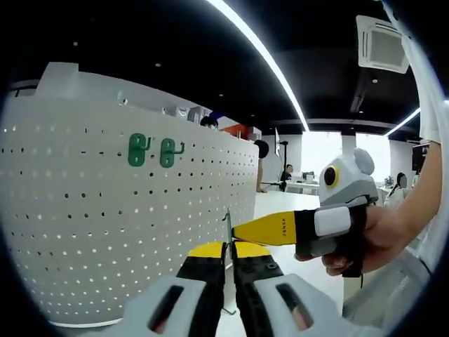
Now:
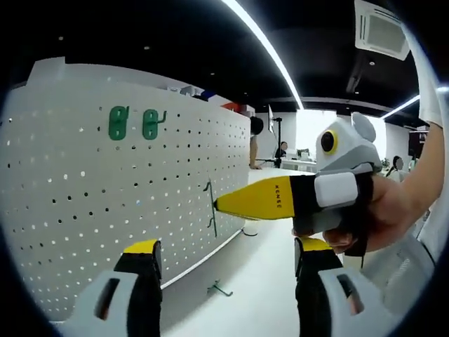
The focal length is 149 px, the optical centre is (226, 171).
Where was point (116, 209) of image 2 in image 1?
[131, 230]
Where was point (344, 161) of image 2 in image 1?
[343, 194]
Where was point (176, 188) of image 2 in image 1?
[188, 213]
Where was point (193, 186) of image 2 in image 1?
[204, 211]
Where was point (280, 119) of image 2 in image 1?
[286, 143]
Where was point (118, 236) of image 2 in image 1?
[130, 255]
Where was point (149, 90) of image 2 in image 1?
[167, 119]
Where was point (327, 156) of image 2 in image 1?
[329, 189]
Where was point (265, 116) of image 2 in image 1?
[271, 139]
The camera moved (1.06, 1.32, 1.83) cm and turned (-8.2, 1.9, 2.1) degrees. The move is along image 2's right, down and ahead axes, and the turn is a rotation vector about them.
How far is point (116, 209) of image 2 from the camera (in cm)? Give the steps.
Same point in image 1: (131, 230)
Lens distortion: too large to triangulate
Estimated depth ~ 15.7 cm
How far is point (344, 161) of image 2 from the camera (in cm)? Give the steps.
Same point in image 1: (343, 194)
Lens distortion: too large to triangulate
Estimated depth ~ 11.4 cm
